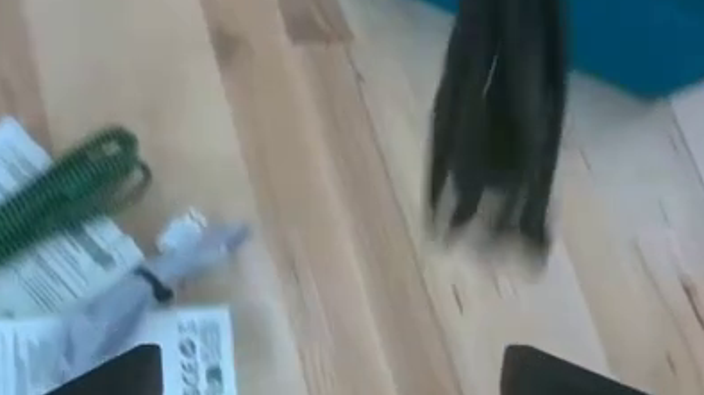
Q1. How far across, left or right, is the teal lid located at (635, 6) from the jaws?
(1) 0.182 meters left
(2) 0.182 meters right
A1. 2

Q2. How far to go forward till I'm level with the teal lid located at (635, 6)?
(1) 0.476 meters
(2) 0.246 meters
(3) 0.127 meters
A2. 2

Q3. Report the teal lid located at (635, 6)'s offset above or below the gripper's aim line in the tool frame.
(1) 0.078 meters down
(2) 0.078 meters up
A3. 2

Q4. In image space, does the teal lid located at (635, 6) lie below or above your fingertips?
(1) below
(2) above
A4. 2

